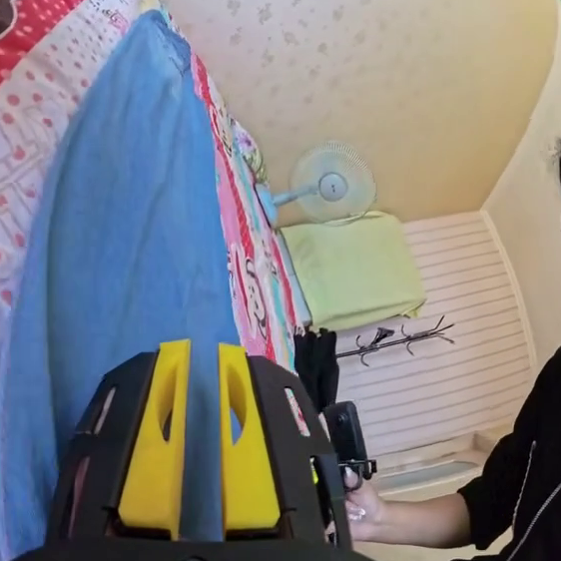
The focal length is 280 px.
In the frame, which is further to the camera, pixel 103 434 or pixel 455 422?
pixel 455 422

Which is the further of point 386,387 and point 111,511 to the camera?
point 386,387

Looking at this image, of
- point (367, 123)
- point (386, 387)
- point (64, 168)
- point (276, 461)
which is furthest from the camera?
point (386, 387)

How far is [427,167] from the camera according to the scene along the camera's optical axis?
197.3 cm

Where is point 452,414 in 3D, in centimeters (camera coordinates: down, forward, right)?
(100.1, 204.9, 153.6)

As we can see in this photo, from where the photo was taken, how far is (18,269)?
0.286 feet

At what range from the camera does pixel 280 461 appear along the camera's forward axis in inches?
2.65

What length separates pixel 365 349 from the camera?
226.8cm

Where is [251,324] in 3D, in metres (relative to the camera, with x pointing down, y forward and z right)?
(0.071, 0.450, -0.046)

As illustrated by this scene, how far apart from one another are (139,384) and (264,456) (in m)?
0.049

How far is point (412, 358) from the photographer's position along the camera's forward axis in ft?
7.318

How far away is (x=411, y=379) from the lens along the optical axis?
2.181m

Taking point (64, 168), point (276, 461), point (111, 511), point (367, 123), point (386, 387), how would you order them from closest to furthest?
point (111, 511) < point (276, 461) < point (64, 168) < point (367, 123) < point (386, 387)

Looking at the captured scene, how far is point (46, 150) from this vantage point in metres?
0.122

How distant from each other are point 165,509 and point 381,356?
2452mm

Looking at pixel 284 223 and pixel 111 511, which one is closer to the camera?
pixel 111 511

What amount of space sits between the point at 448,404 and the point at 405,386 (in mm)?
436

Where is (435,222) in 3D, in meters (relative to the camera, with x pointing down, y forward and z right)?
(-0.618, 2.622, 1.511)

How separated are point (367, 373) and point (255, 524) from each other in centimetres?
243.0

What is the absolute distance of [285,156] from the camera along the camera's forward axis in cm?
166.6

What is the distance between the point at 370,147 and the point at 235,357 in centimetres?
194.3

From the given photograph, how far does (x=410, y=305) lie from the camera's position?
7.327 feet
